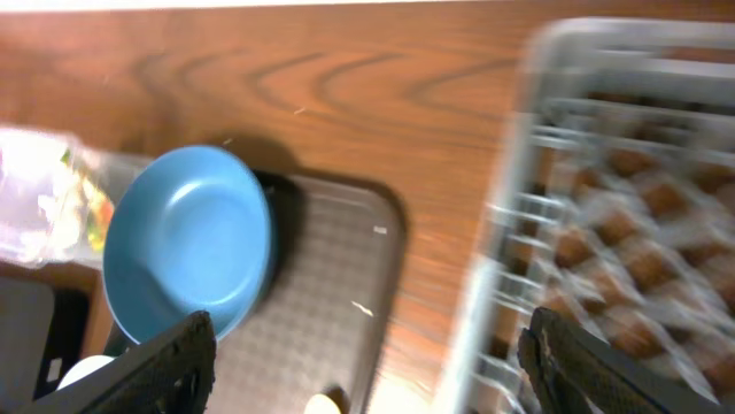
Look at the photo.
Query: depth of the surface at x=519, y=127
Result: I'd say 23.7 cm.
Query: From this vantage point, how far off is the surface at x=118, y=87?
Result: 50.4 cm, roughly.
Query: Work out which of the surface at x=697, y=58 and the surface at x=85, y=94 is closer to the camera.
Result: The surface at x=697, y=58, it seems.
